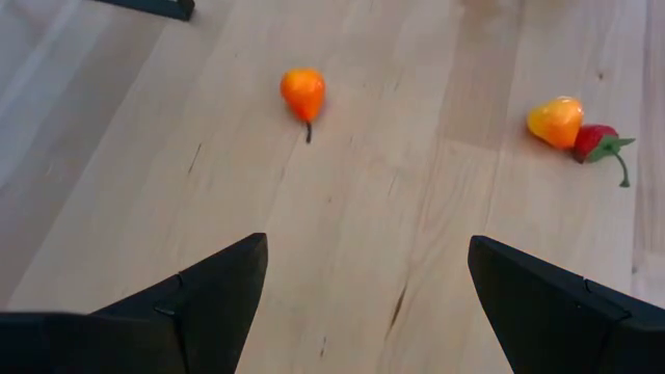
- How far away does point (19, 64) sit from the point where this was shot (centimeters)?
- Somewhere near 27 centimeters.
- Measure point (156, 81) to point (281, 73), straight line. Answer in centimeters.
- Around 10 centimeters, point to point.
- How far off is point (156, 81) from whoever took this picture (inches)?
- Close to 10 inches.
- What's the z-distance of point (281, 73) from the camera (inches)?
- That's 10 inches.
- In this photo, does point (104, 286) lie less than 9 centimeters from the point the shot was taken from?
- No.
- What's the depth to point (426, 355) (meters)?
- I'd say 0.20 meters.
